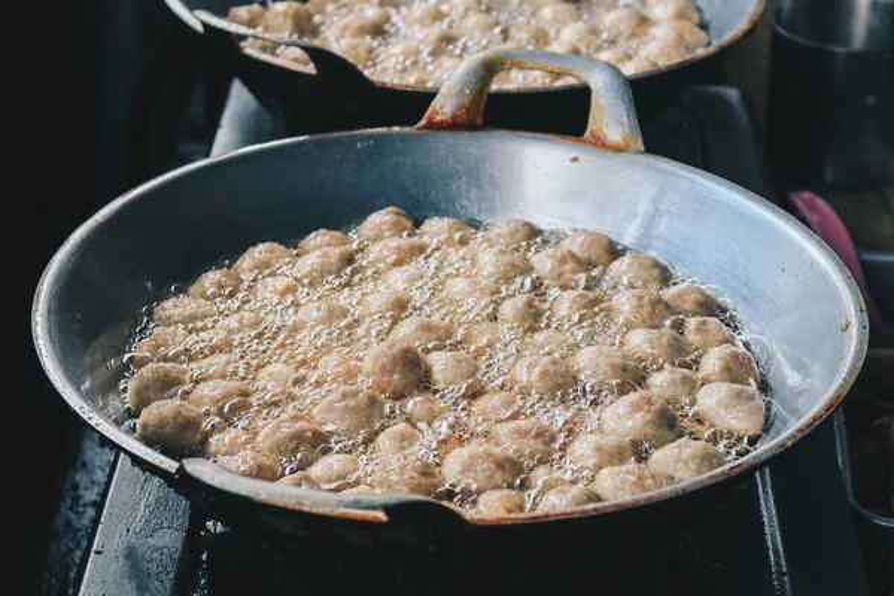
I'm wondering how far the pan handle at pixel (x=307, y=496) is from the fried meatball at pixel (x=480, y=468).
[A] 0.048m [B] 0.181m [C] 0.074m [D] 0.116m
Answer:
D
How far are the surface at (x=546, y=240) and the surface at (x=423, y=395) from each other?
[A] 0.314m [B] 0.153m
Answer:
B
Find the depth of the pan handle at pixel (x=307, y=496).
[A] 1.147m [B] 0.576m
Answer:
B
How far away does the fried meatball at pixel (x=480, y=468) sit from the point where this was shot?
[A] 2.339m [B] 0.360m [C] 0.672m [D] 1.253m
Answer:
C
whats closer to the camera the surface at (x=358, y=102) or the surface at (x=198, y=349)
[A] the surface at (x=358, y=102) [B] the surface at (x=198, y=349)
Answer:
B
